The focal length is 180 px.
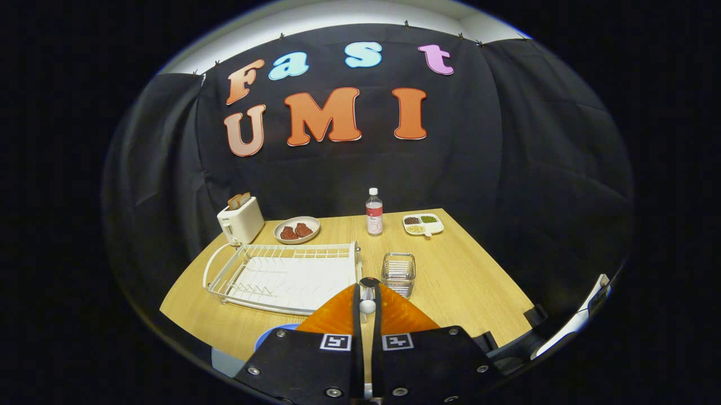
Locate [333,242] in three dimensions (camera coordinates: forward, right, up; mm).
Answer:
(634, -113, -129)

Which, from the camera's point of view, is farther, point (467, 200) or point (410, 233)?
point (467, 200)

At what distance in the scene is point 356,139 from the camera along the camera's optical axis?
2.461 feet

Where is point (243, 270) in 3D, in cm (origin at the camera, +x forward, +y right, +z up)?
(47.1, -39.3, -22.3)

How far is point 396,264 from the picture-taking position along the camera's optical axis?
1.391 feet

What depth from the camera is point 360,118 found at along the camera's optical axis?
2.321ft

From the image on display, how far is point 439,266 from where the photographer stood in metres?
0.46

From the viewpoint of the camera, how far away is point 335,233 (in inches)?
27.28

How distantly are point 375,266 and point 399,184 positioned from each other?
49.7 cm

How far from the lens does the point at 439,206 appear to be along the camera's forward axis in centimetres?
89.5

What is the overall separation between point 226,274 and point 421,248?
0.64 meters

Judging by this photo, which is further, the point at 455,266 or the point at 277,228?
the point at 277,228

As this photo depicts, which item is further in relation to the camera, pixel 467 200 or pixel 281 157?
pixel 467 200

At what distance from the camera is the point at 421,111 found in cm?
68.8

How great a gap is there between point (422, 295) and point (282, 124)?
0.92 meters

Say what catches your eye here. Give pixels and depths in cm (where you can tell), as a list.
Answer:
- white divided dish (422, 224): 66.7 cm
- white wire dish rack (287, 275)
- plate (264, 336)
- clear bottle (374, 211)
- white toaster (241, 220): 57.6 cm
- shallow bowl (297, 228): 70.2 cm

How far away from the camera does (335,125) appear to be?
0.72 meters

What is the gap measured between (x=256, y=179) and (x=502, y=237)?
134.8 cm
